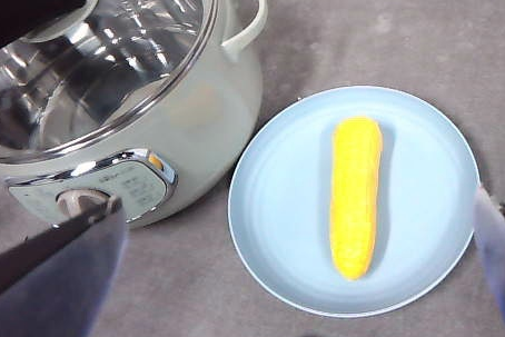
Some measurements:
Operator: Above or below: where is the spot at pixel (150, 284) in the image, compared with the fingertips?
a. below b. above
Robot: a
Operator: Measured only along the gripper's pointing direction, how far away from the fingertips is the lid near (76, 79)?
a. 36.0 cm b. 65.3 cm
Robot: a
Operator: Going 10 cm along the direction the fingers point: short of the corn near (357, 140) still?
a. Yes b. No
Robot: a
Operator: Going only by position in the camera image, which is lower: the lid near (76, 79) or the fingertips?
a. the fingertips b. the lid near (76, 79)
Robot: a
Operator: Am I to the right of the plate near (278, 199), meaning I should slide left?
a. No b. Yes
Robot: b
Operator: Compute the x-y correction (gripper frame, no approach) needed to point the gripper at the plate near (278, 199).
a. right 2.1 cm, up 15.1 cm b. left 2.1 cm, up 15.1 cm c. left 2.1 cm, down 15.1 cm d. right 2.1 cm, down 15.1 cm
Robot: c
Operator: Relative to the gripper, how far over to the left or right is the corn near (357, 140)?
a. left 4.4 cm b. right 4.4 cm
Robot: b
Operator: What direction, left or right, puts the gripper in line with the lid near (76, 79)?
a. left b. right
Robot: a
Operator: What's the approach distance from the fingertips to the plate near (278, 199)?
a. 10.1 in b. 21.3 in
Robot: a
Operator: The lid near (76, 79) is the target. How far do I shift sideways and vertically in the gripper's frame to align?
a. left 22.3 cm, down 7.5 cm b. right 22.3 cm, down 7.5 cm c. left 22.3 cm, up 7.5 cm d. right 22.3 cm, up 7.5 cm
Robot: a
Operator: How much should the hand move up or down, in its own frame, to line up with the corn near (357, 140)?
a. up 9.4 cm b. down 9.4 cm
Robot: b
